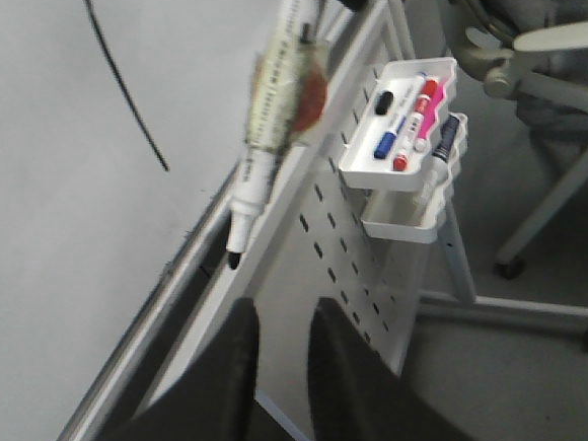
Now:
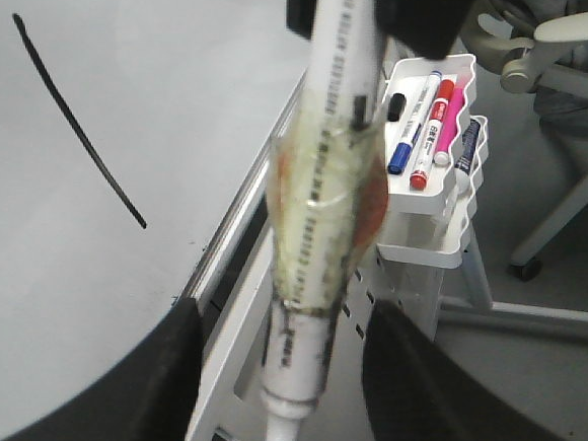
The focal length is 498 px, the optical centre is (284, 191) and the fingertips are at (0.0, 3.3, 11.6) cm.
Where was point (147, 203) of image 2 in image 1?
[170, 152]
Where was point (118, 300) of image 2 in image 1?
[145, 225]
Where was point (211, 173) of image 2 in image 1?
[220, 136]
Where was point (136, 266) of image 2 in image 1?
[159, 200]
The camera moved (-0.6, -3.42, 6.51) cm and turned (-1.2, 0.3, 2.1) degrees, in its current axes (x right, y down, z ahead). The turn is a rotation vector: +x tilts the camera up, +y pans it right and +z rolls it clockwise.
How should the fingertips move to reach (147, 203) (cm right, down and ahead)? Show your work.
Match in image 1: (170, 152)
Lens distortion: small
Corrected for the turn = (170, 152) rotated by (1.2, -0.3, -2.1) degrees = (165, 146)
Shift in y = 146 − 203 = -57 px
Pixels from centre = 146 − 191 = -45 px
Depth = (focal length × move down − pixels from centre × move ahead) / shift = (498 × (-3.42) − (-45) × 6.51) / (-57) = (-1703.16 − (-292.95)) / (-57) = -1410.21 / (-57) = 24.7 cm
Right of the camera = (x − centre x) × depth / focal length = (147 − 284) × 24.7 / 498 = -6.8 cm
Down from the camera = (y − centre y) × depth / focal length = (203 − 191) × 24.7 / 498 = 0.6 cm
From the fingertips = (right, down, depth) − fingertips = (-6.8, 0.6, 24.7) − (0.0, 3.3, 11.6) = (-6.8, -2.7, 13.1) cm
If I closed now, would that point be between the fingertips? no
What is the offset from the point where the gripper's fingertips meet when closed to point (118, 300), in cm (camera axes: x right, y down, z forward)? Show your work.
Match in image 1: (145, 225)
Lens distortion: small
Corrected for the turn = (145, 225) rotated by (1.2, -0.3, -2.1) degrees = (144, 220)
Shift in y = 220 − 300 = -80 px
Pixels from centre = 220 − 191 = 29 px
Depth = (focal length × move down − pixels from centre × move ahead) / shift = (498 × (-3.42) − 29 × 6.51) / (-80) = (-1703.16 − 188.79) / (-80) = -1891.95 / (-80) = 23.6 cm
Right of the camera = (x − centre x) × depth / focal length = (118 − 284) × 23.6 / 498 = -7.9 cm
Down from the camera = (y − centre y) × depth / focal length = (300 − 191) × 23.6 / 498 = 5.2 cm
From the fingertips = (right, down, depth) − fingertips = (-7.9, 5.2, 23.6) − (0.0, 3.3, 11.6) = (-7.9, 1.9, 12.0) cm
If I closed now, would that point be between the fingertips? no
